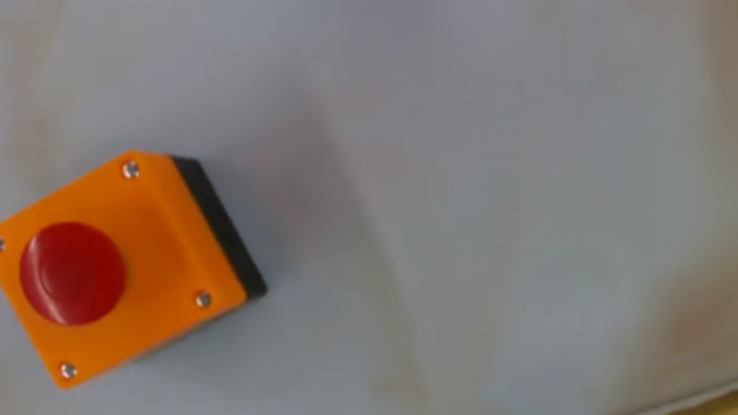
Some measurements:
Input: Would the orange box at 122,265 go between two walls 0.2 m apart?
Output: yes
